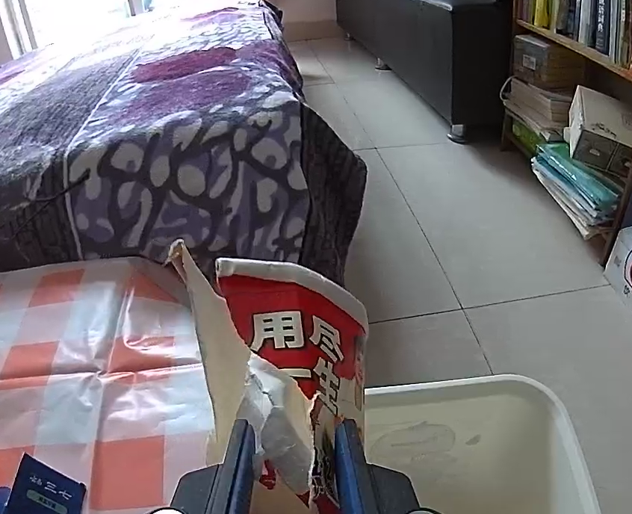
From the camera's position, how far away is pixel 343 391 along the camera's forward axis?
4.78 inches

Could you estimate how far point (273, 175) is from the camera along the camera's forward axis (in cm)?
49.1

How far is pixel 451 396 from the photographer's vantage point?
312 millimetres

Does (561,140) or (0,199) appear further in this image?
(561,140)

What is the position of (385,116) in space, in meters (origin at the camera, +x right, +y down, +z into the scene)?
(0.210, -0.432, 1.352)

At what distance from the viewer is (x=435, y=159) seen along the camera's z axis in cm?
111.9

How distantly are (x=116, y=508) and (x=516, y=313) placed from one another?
657mm

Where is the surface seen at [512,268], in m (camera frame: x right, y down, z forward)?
(0.361, 0.013, 0.793)

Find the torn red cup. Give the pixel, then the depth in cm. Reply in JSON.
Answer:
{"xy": [298, 373], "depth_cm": 11.7}

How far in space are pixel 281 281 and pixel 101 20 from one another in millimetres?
2710

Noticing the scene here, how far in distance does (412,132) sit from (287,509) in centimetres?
125.9

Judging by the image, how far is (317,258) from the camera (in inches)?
20.97

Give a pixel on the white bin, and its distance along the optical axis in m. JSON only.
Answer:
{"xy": [559, 432], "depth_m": 0.275}

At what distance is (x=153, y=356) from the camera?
36.1cm

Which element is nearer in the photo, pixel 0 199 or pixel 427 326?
pixel 0 199

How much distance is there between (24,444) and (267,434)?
0.30 m

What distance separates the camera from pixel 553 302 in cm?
72.3

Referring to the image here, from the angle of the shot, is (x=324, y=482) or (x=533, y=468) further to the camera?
(x=533, y=468)

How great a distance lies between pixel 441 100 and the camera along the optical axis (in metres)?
1.15
